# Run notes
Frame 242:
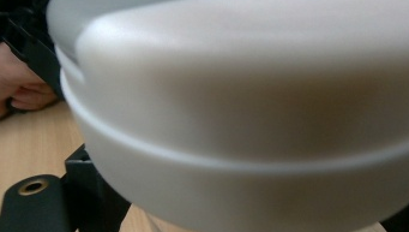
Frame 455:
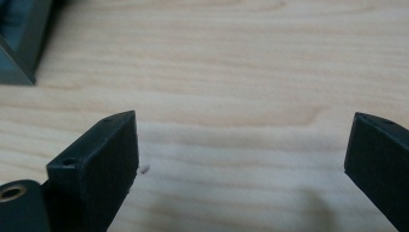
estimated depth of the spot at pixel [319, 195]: 0.110 metres
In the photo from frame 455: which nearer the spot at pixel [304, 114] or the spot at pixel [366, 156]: the spot at pixel [366, 156]
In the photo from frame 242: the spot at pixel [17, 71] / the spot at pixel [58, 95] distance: 0.040 metres
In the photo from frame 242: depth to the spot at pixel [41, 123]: 0.286 metres
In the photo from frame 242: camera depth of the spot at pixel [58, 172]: 0.232 metres
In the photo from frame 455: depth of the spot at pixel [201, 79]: 0.151 metres
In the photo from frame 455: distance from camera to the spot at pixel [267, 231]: 0.103 metres
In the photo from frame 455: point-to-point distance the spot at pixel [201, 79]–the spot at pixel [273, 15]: 0.078 metres
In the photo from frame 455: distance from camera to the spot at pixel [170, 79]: 0.152 metres
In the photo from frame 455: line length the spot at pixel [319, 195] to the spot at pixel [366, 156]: 0.036 metres
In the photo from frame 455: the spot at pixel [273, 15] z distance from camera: 0.183 metres
